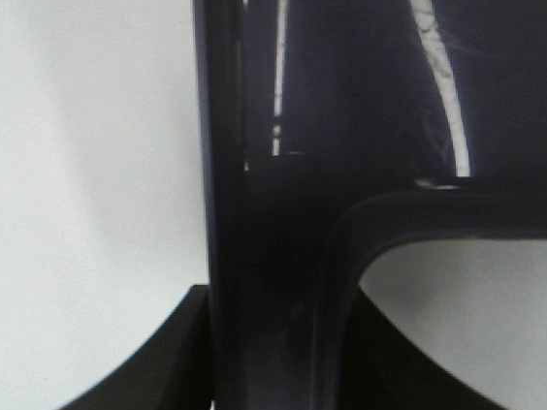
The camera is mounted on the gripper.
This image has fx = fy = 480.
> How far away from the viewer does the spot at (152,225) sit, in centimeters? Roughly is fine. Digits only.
15
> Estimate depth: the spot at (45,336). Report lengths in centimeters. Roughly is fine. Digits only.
18
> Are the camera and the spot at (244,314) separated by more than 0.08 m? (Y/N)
Y
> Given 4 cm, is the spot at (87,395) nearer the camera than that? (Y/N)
N
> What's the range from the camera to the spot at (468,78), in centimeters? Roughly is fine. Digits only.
11
